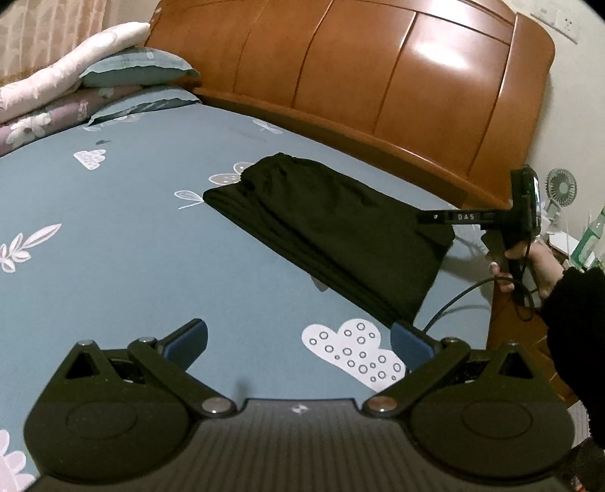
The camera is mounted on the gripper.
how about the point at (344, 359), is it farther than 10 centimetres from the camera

yep

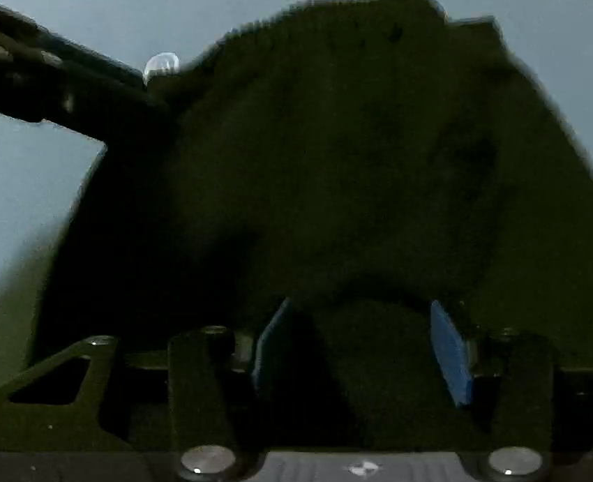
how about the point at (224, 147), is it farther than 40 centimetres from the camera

nope

